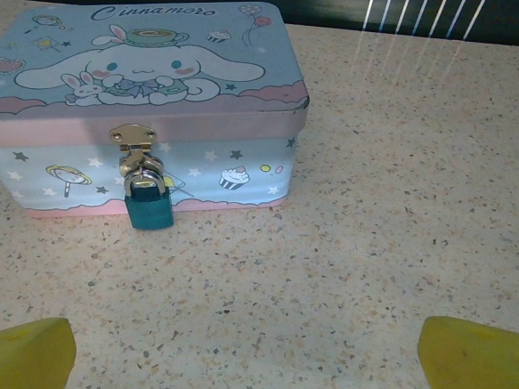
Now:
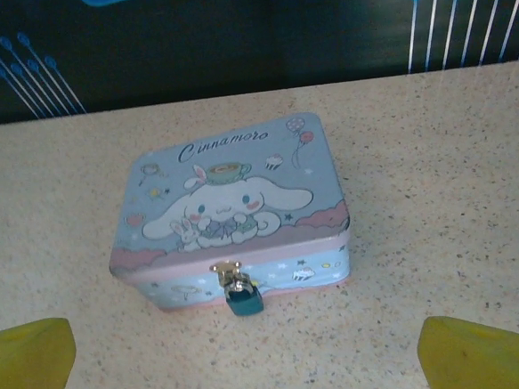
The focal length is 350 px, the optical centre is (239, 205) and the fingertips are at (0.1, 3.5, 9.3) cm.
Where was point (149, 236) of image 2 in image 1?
[24, 84]
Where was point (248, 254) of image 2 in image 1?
[170, 116]
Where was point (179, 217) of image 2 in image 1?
[77, 71]
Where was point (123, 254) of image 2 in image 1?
out of view
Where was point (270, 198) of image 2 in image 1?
[209, 67]
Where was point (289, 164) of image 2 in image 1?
[238, 41]
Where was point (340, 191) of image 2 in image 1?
[299, 73]
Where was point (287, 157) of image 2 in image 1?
[237, 34]
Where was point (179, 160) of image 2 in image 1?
[91, 18]
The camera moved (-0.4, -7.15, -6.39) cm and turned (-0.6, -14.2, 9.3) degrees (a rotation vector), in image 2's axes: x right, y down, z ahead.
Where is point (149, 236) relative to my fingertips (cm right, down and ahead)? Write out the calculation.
In image 1: (24, 84)
Lens distortion: small
With the camera's turn undone = (24, 84) rotated by (0.6, 14.2, -9.3) degrees = (114, 120)
Disparity in y = 120 - 236 = -116 px
Pixels from centre = 120 - 205 = -85 px
Depth = (focal length · move down - pixels from centre · move ahead) / disparity = (350 · (-7.15) - (-85) · (-6.39)) / (-116) = (-2502.5 - 543.15) / (-116) = -3045.65 / (-116) = 26.3 cm
Right of the camera = (x - centre x) · depth / focal length = (149 - 239) · 26.3 / 350 = -6.8 cm
Down from the camera = (y - centre y) · depth / focal length = (236 - 205) · 26.3 / 350 = 2.3 cm
Offset = (right, down, depth) - fingertips = (-6.8, 2.3, 26.3) - (0.1, 3.5, 9.3) = (-6.9, -1.2, 17.0) cm
Between the fingers? no
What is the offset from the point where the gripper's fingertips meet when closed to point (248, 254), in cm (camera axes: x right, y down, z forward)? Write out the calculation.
In image 1: (170, 116)
Lens distortion: small
With the camera's turn undone = (170, 116) rotated by (0.6, 14.2, -9.3) degrees = (244, 119)
Disparity in y = 119 - 254 = -135 px
Pixels from centre = 119 - 205 = -86 px
Depth = (focal length · move down - pixels from centre · move ahead) / disparity = (350 · (-7.15) - (-86) · (-6.39)) / (-135) = (-2502.5 - 549.54) / (-135) = -3052.04 / (-135) = 22.6 cm
Right of the camera = (x - centre x) · depth / focal length = (248 - 239) · 22.6 / 350 = 0.6 cm
Down from the camera = (y - centre y) · depth / focal length = (254 - 205) · 22.6 / 350 = 3.2 cm
Offset = (right, down, depth) - fingertips = (0.6, 3.2, 22.6) - (0.1, 3.5, 9.3) = (0.5, -0.3, 13.3) cm
Between the fingers? no
